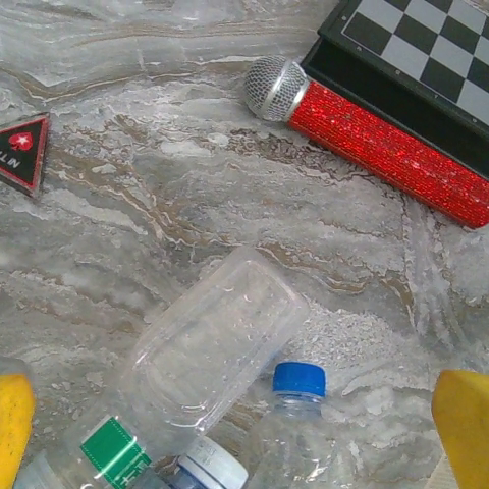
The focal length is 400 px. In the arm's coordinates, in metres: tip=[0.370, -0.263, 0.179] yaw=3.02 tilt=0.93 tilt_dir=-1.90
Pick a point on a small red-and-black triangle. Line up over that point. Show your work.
Small red-and-black triangle: at (10, 150)
Where the gripper would land: (171, 417)
Offset right in the image ≈ -0.113 m
Offset up in the image ≈ 0.166 m
Image right, in the arm's axes = (cos(yaw), sin(yaw)) = (cos(3.02), sin(3.02)) = (-0.993, 0.121)
Image up, in the arm's axes = (-sin(yaw), cos(yaw)) = (-0.121, -0.993)
Move = offset right × image right + offset up × image up = -0.113 × (-0.993, 0.121) + 0.166 × (-0.121, -0.993) = (0.092, -0.179) m
Goal = tip + move = (0.370, -0.263) + (0.092, -0.179) = (0.462, -0.442) m
Distance to move = √(0.092² + (-0.179)²) = 0.201 m
Lined up before moving (within 0.02 m)? 0.201 ≥ 0.02, so no
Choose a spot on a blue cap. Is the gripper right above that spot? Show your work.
Blue cap: at (300, 377)
Where the gripper would land: (171, 417)
Offset right in the image ≈ 0.073 m
Offset up in the image ≈ 0.023 m
Image right, in the arm's axes = (cos(yaw), sin(yaw)) = (cos(3.02), sin(3.02)) = (-0.993, 0.121)
Image up, in the arm's axes = (-sin(yaw), cos(yaw)) = (-0.121, -0.993)
Move = offset right × image right + offset up × image up = 0.073 × (-0.993, 0.121) + 0.023 × (-0.121, -0.993) = (-0.075, -0.014) m
Goal = tip + move = (0.370, -0.263) + (-0.075, -0.014) = (0.295, -0.277) m
Distance to move = √((-0.075)² + (-0.014)²) = 0.076 m
Lined up (within 0.02 m)? 0.076 ≥ 0.02, so no
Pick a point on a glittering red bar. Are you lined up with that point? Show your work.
Glittering red bar: at (325, 116)
Where the gripper would land: (171, 417)
Offset right in the image ≈ 0.108 m
Offset up in the image ≈ 0.217 m
Image right, in the arm's axes = (cos(yaw), sin(yaw)) = (cos(3.02), sin(3.02)) = (-0.993, 0.121)
Image up, in the arm's axes = (-sin(yaw), cos(yaw)) = (-0.121, -0.993)
Move = offset right × image right + offset up × image up = 0.108 × (-0.993, 0.121) + 0.217 × (-0.121, -0.993) = (-0.134, -0.202) m
Goal = tip + move = (0.370, -0.263) + (-0.134, -0.202) = (0.236, -0.465) m
Distance to move = √((-0.134)² + (-0.202)²) = 0.242 m
Lined up (within 0.02 m)? 0.242 ≥ 0.02, so no
